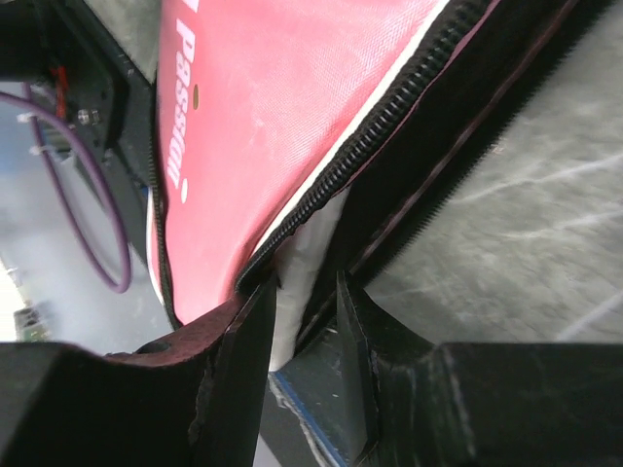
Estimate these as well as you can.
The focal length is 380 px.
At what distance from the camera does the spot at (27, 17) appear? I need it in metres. 0.245 metres.
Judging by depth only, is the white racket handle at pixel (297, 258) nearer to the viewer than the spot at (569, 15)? No.
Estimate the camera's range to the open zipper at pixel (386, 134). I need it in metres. 0.092 metres.
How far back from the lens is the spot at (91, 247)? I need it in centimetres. 34.4 centimetres.
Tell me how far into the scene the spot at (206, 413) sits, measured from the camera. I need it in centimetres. 6.7 centimetres.
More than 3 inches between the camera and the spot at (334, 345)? Yes.
